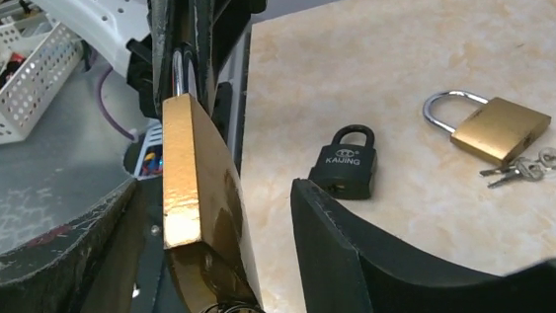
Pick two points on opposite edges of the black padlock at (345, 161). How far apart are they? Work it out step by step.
Real size: about 5.3 cm
Opposite edges: (318, 157), (376, 166)
Size in the image = sqrt((376 - 318)^2 + (166 - 157)^2) = 59 px
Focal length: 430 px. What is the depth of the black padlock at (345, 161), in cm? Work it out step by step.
Distance = focal length * real size / size in the image = 430 * 5.3 / 59 = 38.6 cm
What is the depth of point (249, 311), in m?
0.10
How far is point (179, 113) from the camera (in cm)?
11.4
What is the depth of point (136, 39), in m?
0.41
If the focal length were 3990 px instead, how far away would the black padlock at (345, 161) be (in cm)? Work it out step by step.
Distance = focal length * real size / size in the image = 3990 * 5.3 / 59 = 358.4 cm
